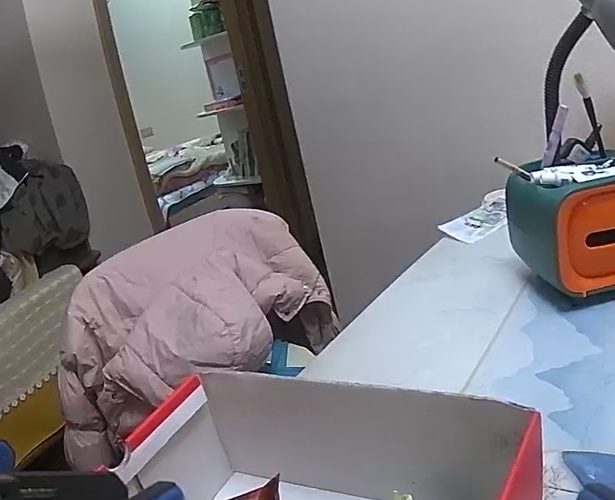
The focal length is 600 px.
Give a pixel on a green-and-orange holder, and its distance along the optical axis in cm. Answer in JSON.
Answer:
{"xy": [600, 235], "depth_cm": 61.3}

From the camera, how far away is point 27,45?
185.9cm

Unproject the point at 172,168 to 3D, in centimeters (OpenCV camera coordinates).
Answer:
(-87.9, -54.3, 382.1)

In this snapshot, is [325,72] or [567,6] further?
[325,72]

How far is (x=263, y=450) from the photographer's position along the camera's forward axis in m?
0.481

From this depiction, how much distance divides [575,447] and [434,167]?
876mm

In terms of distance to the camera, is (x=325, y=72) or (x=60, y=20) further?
(x=60, y=20)

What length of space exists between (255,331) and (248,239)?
22.7 centimetres

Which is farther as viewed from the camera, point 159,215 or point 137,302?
point 159,215

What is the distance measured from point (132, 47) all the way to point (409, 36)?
326.3 centimetres

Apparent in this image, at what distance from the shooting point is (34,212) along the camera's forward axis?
1.881 meters

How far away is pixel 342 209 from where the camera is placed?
142.5 centimetres

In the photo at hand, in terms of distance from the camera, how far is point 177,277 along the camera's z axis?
1.144 metres

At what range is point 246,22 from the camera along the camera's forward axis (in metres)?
2.759

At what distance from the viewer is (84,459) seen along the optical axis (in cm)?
112.5

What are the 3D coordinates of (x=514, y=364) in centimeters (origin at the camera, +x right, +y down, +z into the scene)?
(20.7, 11.3, 57.0)

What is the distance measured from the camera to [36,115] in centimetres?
196.3

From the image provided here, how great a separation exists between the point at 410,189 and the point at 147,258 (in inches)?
22.63
